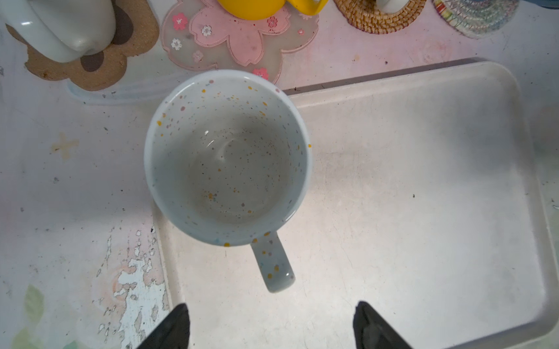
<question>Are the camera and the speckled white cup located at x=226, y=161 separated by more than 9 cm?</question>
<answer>yes</answer>
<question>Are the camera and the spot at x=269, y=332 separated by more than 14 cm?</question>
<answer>yes</answer>
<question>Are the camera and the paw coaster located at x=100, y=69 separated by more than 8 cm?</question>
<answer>yes</answer>
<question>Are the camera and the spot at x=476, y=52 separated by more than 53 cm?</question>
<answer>no</answer>
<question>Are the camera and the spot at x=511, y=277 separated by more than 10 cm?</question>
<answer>yes</answer>
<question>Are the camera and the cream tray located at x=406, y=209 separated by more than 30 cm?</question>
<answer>no</answer>
